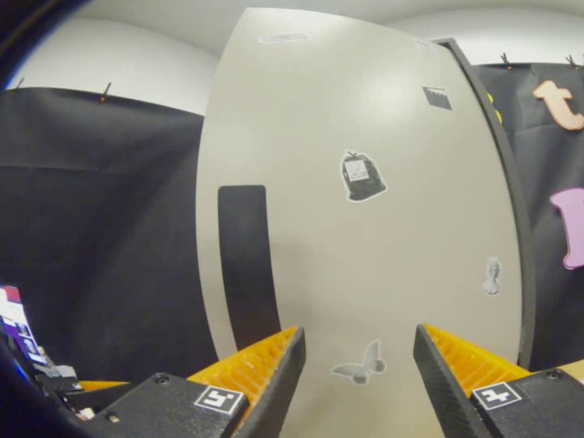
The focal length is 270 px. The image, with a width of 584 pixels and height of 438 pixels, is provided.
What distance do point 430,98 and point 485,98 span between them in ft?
0.422

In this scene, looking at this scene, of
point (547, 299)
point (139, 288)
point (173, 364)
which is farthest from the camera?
point (139, 288)

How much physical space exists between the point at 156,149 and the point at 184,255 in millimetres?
510

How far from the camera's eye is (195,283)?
907 mm

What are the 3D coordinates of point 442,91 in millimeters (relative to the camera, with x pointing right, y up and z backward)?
(191, 204, -271)

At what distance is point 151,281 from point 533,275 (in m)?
1.190

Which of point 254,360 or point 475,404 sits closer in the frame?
point 475,404

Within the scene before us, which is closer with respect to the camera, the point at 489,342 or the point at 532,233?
the point at 489,342

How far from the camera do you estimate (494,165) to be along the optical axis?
263mm

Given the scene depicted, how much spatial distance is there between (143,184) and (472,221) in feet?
3.554

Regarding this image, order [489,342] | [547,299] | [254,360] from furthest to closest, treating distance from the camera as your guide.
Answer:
1. [547,299]
2. [489,342]
3. [254,360]

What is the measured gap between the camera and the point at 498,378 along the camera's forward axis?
57mm

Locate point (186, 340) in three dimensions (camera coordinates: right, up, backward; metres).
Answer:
(-0.418, -0.490, -0.813)

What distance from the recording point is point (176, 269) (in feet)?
3.105

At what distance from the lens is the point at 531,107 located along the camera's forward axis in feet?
1.883

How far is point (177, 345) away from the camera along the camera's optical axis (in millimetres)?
813

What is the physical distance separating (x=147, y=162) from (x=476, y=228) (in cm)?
109.6

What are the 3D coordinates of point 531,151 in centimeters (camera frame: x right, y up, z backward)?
(80.0, 28.8, -58.2)

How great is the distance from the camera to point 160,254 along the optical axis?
0.977 metres

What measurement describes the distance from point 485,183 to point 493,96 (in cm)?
84.7

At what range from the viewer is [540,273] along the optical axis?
20.44 inches

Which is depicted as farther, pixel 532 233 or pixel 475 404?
pixel 532 233

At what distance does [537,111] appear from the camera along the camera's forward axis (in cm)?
55.5
